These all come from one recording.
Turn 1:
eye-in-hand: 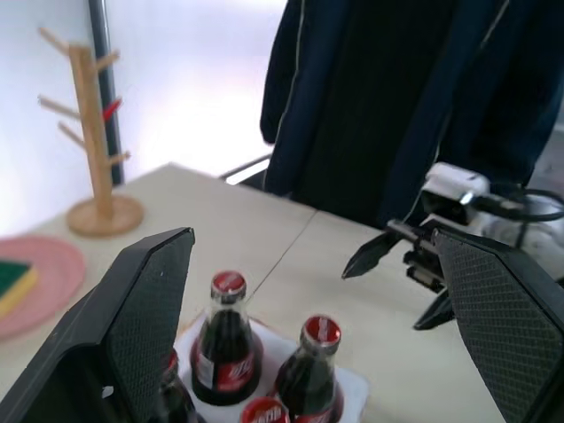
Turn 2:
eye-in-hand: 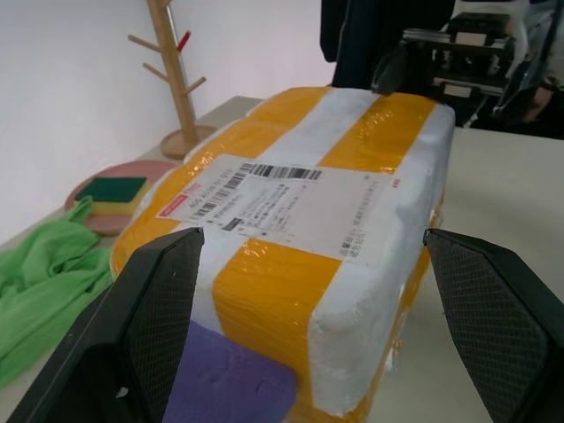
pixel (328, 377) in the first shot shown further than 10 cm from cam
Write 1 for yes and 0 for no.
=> 1
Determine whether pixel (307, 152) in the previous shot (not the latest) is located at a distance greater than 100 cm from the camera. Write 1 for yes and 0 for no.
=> 0
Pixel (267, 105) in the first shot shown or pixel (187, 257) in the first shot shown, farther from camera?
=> Pixel (267, 105) in the first shot shown.
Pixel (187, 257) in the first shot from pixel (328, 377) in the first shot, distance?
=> approx 21.0 cm
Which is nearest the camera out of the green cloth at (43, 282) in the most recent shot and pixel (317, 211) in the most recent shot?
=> I'd say pixel (317, 211) in the most recent shot.
